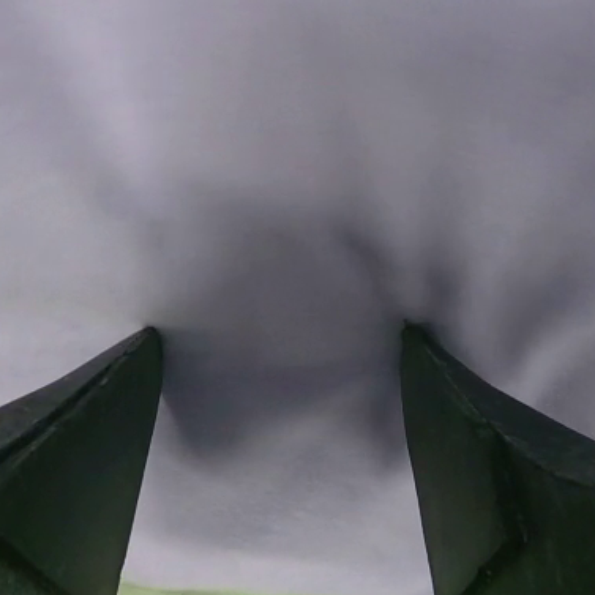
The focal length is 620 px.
From the lens, the lavender cloth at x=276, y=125 is about 0.128 meters away.
